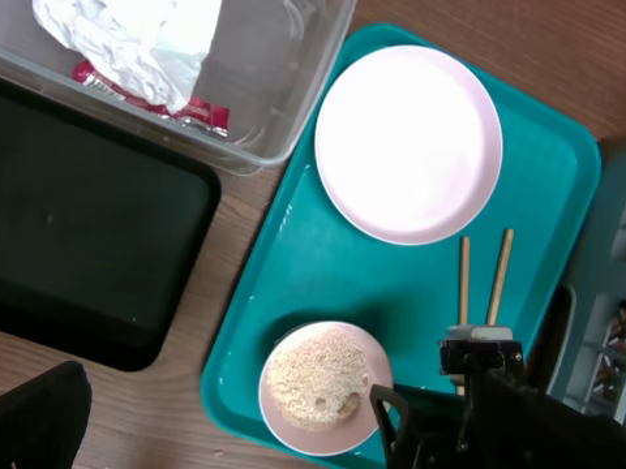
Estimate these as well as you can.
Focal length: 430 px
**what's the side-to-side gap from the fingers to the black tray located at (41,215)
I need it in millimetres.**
212 mm to the left.

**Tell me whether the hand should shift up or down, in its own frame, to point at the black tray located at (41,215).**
Down.

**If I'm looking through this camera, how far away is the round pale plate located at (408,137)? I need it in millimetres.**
414 mm.

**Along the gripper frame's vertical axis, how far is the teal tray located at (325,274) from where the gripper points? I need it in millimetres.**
142 mm down.

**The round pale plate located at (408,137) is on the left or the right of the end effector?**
Right.

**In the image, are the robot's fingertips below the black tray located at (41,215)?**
Yes.

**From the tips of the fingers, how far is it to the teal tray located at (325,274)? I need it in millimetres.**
318 mm.

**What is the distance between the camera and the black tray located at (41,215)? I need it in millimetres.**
368 mm.

